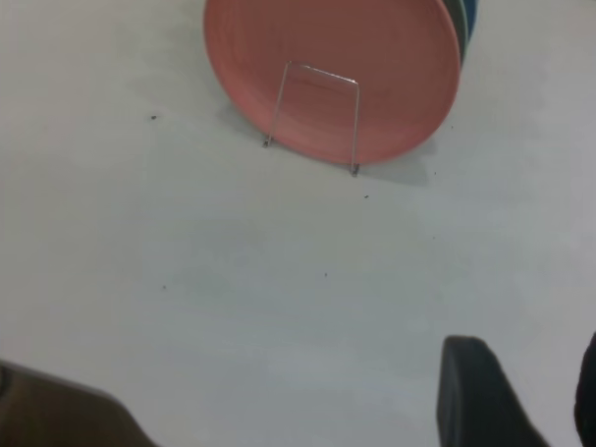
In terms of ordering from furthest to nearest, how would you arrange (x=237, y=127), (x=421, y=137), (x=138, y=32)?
(x=138, y=32), (x=237, y=127), (x=421, y=137)

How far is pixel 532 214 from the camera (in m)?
0.519

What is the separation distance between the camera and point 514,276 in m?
0.485

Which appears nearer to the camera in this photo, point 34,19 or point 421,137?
point 421,137

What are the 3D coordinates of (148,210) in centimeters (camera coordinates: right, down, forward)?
(-12.2, -1.0, 48.8)

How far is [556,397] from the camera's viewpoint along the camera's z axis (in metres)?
0.434

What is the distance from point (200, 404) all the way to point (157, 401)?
0.096 feet

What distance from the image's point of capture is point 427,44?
454mm

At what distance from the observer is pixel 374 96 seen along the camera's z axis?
50.5 centimetres

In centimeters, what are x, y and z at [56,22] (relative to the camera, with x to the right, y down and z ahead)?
(-23.7, -19.8, 59.3)

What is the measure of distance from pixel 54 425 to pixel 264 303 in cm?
16.4

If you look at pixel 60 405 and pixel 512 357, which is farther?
pixel 512 357

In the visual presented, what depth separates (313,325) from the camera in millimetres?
447

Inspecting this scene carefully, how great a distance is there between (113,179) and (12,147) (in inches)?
3.61

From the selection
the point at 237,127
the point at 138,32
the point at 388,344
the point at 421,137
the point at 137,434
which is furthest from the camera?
the point at 138,32

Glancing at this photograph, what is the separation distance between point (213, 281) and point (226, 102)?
0.185 meters

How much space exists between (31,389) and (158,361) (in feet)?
0.278

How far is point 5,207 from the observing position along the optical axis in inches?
18.81

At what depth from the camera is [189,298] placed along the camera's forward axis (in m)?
0.450

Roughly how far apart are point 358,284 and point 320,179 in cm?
10.5

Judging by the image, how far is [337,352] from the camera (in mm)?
437

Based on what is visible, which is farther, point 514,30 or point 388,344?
point 514,30

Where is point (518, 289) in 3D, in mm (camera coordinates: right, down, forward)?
(176, 52, 479)
